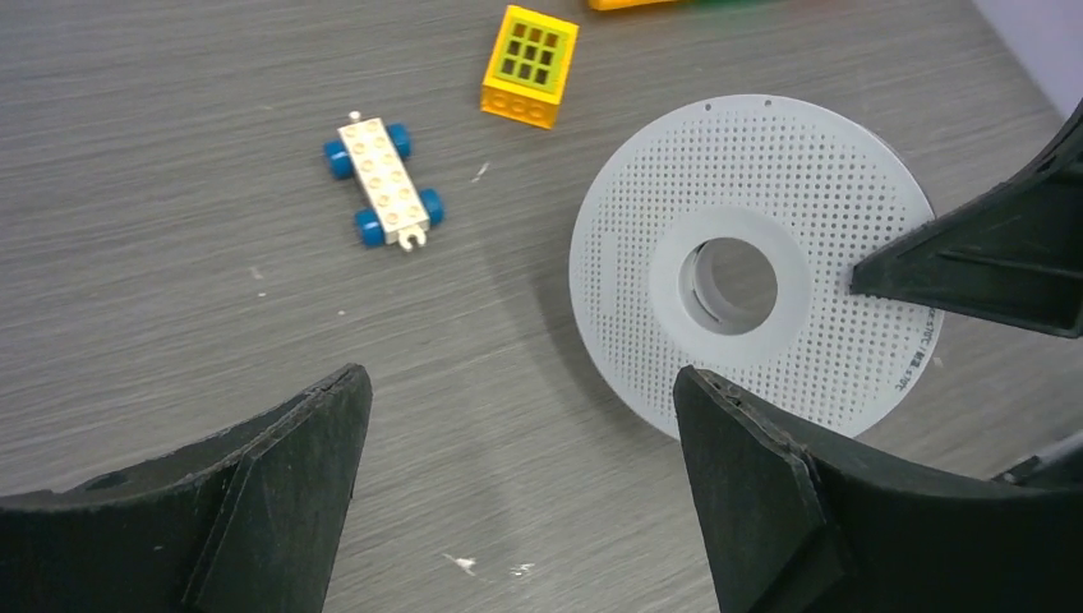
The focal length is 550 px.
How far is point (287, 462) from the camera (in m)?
0.095
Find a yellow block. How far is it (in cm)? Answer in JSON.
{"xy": [524, 82], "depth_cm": 45.2}
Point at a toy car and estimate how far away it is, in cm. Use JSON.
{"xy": [367, 153], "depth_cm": 40.7}
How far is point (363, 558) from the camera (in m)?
0.339
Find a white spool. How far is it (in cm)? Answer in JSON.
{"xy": [754, 169], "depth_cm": 27.2}
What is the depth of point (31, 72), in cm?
41.1
